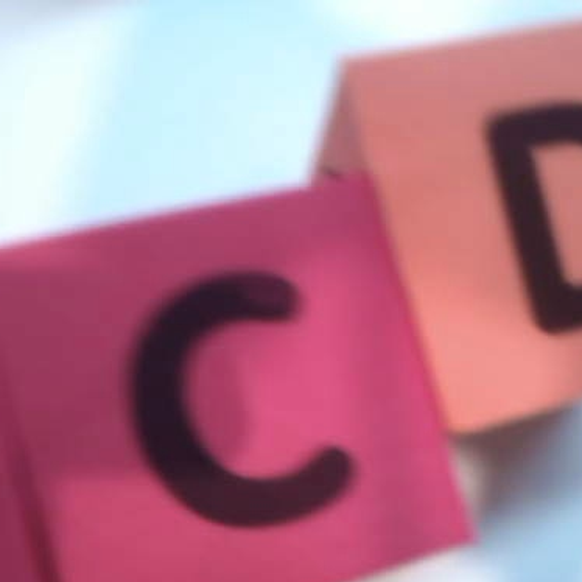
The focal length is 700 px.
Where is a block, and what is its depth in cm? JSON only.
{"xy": [537, 164], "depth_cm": 9.8}
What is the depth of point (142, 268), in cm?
8.7
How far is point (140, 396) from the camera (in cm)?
8.6
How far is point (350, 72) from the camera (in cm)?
9.3
